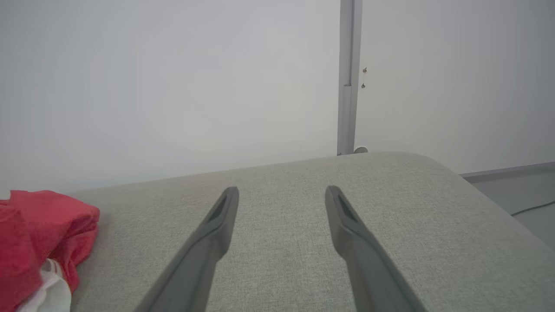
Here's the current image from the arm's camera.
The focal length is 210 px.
(1) What's the camera depth reading for the grey upright post at pixel (349, 78)? Answer in inches.
Solution: Approximately 21.8 inches.
(2) Camera-wise, the point at (268, 36) or the point at (158, 150), which is closer?
Solution: The point at (268, 36), by the look of it.
(3) What's the distance to the point at (406, 239) from the camera position? Answer in inches.
Solution: Maybe 9.6 inches.
(4) How far off is the point at (197, 213) from whoever took this picture? Answer in inches.
Solution: The point at (197, 213) sits about 12.4 inches away.
(5) how far is the point at (197, 213) from the grey upright post at pixel (349, 78) in real life
Answer in inches.
Solution: About 18.9 inches, straight-line.
(6) distance camera the point at (340, 92)
Answer in inches.
Solution: 21.9 inches.
(7) What's the depth to the point at (356, 13)? Answer in inches.
Solution: Looks like 19.1 inches.
(8) How far is the point at (70, 179) from where the picture was taken? Answer in inches.
Solution: 22.3 inches from the camera.
